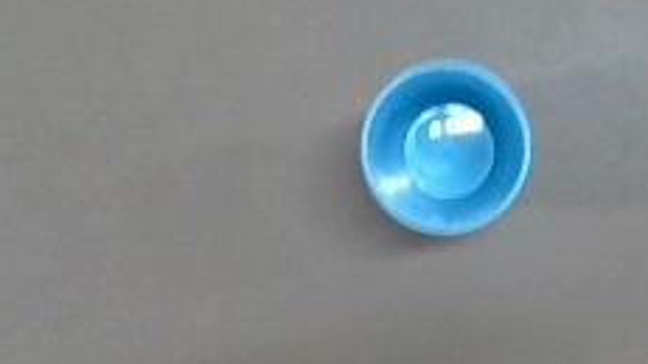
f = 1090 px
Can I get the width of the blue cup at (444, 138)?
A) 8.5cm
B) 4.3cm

A

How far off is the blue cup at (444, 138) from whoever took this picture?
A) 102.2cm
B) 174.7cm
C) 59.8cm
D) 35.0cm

C

